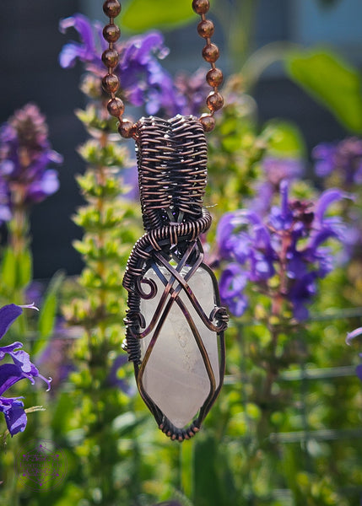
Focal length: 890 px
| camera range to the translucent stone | 18 centimeters |
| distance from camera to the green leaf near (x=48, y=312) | 25 centimeters |
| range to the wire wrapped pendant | 18 centimeters |
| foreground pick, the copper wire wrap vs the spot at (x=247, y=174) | The copper wire wrap |
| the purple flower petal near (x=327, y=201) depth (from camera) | 23 centimeters |
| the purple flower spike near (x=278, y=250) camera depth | 23 centimeters |
